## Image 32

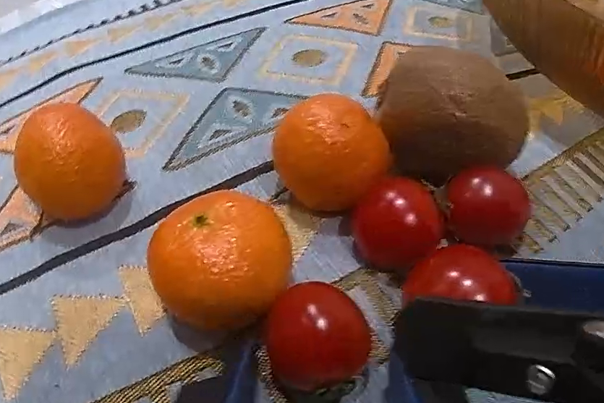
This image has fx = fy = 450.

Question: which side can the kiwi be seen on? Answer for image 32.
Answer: right

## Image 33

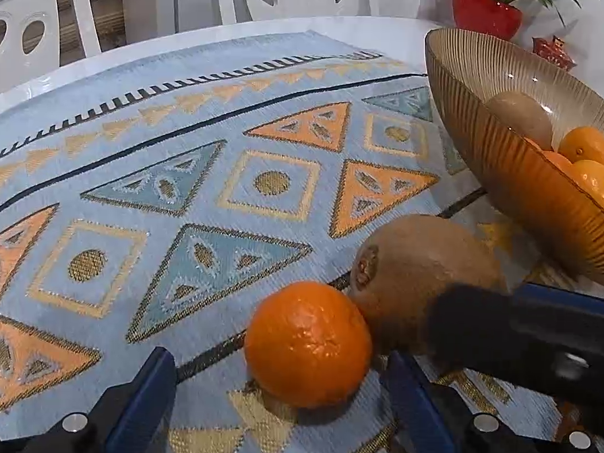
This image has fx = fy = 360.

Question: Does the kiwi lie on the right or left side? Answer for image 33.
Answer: right

